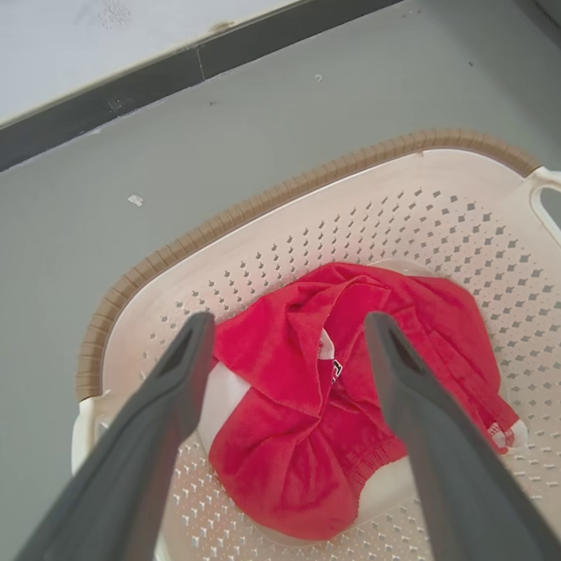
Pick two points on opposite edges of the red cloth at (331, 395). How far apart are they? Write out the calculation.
Real size: about 21.9 cm
Endpoints: (214, 468), (476, 306)
Size in pixels = sqrt((476 - 214)^2 + (468 - 306)^2) = 308 px
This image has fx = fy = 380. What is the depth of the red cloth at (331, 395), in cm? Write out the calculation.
Distance = focal length * real size / size in pixels = 380 * 21.9 / 308 = 27.0 cm
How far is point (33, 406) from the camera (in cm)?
32.5
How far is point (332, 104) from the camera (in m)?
0.444
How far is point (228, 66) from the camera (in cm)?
45.3
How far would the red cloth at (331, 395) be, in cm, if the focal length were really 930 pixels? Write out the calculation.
Distance = focal length * real size / size in pixels = 930 * 21.9 / 308 = 66.1 cm
